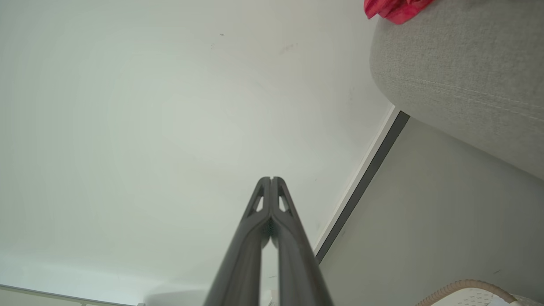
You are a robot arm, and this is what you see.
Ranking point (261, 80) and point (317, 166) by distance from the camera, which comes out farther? point (317, 166)
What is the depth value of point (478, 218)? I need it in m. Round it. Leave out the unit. 0.42
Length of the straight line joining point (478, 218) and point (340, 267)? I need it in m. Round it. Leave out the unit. 0.53
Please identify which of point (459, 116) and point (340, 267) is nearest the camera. point (459, 116)
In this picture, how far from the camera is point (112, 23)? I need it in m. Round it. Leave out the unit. 0.51
